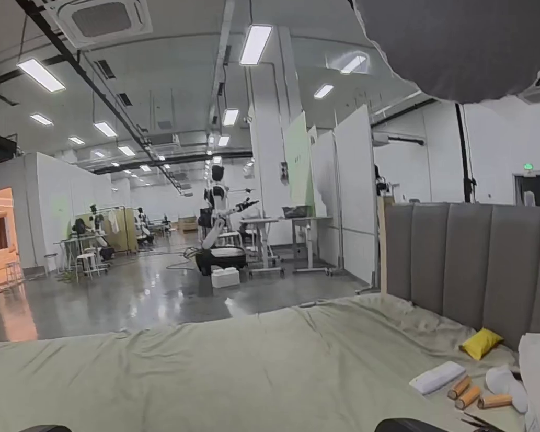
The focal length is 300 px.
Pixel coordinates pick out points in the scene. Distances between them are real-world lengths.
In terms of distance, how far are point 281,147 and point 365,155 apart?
3421 mm

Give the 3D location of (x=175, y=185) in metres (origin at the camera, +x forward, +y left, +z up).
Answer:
(6.682, 2.142, 0.761)

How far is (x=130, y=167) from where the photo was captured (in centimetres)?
661.3

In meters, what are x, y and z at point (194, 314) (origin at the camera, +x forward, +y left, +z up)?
(2.510, 0.676, -0.879)

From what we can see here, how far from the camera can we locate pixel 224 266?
3.903 m

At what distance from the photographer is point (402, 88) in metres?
7.348

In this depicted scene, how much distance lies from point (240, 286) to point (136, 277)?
200.8 cm

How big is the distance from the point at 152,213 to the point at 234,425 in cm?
684.6

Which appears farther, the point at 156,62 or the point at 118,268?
the point at 156,62

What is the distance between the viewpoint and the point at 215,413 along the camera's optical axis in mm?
449

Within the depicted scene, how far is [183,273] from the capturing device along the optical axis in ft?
14.220

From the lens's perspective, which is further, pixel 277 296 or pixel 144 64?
pixel 144 64

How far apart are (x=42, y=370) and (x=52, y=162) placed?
7260mm

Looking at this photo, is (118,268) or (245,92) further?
(245,92)

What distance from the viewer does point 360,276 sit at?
3.001 meters

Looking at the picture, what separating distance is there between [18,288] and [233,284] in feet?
14.798

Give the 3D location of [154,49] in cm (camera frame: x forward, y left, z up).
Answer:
(567.8, 232.7, 379.2)

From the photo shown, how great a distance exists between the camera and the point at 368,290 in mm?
2650

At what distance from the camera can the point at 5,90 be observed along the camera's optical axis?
14.873ft

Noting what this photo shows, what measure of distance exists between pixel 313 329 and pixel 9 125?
7959mm

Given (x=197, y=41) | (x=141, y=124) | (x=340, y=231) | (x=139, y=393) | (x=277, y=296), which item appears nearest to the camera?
(x=139, y=393)

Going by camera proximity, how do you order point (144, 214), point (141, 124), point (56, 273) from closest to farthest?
point (56, 273) < point (144, 214) < point (141, 124)

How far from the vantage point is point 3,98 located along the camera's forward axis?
4673 mm
